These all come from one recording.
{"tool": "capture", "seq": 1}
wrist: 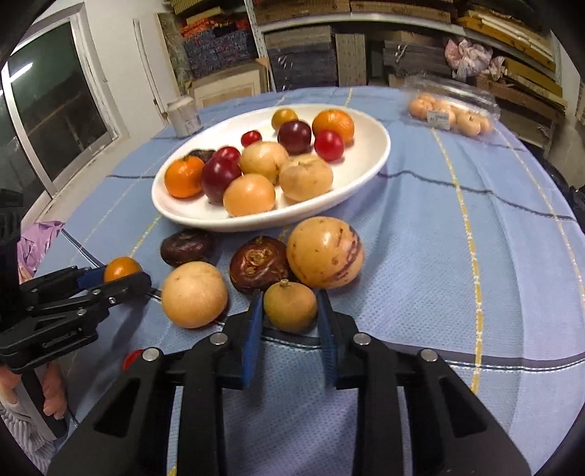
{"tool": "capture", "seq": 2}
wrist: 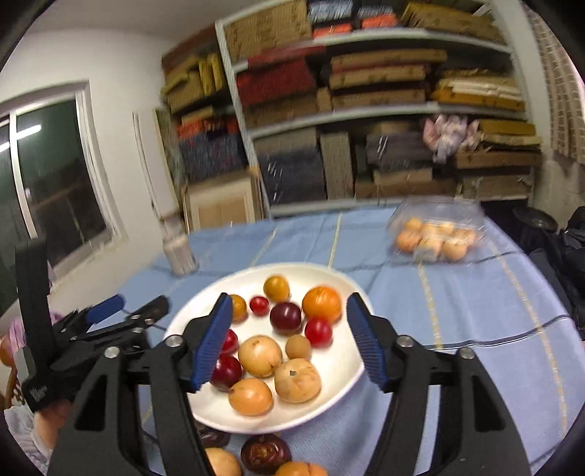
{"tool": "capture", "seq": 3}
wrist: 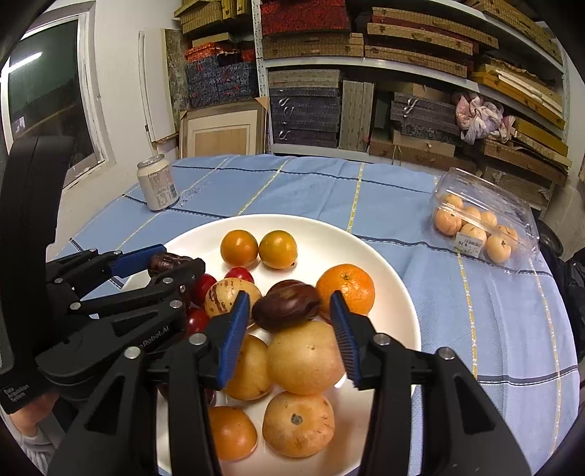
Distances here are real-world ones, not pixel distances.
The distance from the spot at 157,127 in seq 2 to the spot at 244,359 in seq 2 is 1.738 m.
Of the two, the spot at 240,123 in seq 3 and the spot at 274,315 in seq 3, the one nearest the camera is the spot at 274,315 in seq 3.
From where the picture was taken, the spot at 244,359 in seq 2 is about 0.202 m away.
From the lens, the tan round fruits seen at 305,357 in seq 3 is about 0.109 m away.
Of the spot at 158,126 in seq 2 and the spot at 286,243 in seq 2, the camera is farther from the spot at 158,126 in seq 2.
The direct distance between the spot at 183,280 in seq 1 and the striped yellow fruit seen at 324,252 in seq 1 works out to 0.085 m.
